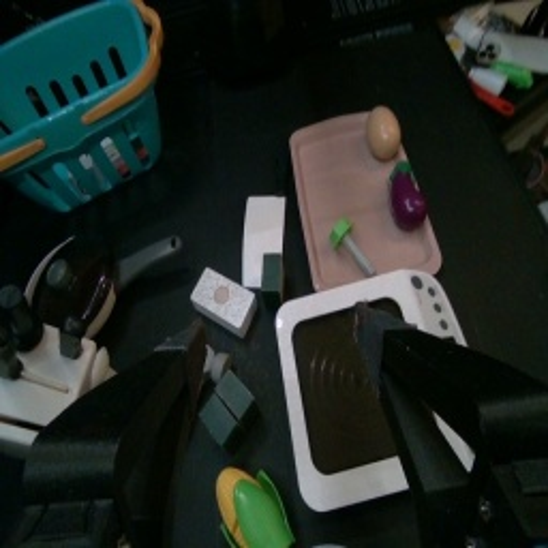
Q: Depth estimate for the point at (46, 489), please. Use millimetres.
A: The depth is 68 millimetres.
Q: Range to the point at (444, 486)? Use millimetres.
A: That's 101 millimetres.
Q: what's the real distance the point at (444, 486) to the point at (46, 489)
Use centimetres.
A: Roughly 10.5 centimetres in a straight line.
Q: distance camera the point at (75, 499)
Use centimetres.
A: About 6.9 centimetres from the camera.
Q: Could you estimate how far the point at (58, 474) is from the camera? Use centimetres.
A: Somewhere near 6.8 centimetres.
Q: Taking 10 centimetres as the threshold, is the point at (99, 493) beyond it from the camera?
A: no
